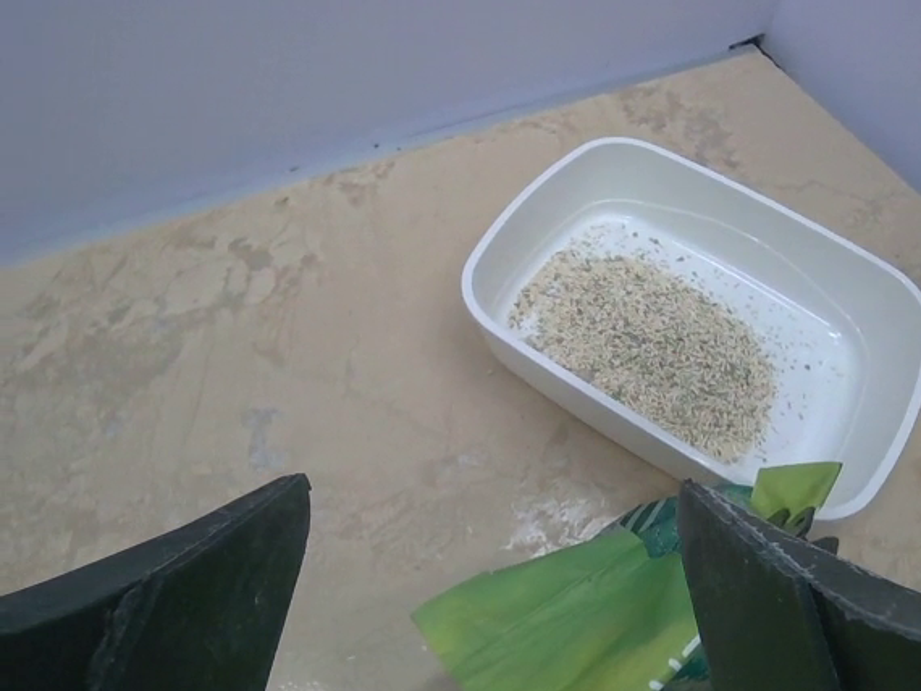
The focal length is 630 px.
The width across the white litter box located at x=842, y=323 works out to 36 cm.
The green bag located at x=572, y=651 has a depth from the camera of 28 cm.
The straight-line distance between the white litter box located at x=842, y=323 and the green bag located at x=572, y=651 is 45 cm.
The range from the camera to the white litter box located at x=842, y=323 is 59 cm.
